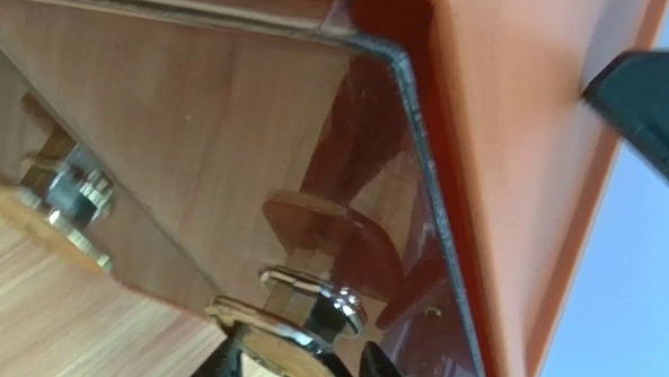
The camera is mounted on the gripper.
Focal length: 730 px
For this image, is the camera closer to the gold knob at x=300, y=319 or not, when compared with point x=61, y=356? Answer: Yes.
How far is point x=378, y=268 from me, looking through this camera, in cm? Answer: Maybe 12.3 cm.
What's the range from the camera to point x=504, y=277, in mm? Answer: I'd say 123 mm.
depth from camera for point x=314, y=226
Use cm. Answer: It's about 12.0 cm away.
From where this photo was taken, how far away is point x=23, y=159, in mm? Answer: 171 mm from the camera.
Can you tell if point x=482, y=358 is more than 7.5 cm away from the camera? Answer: Yes.
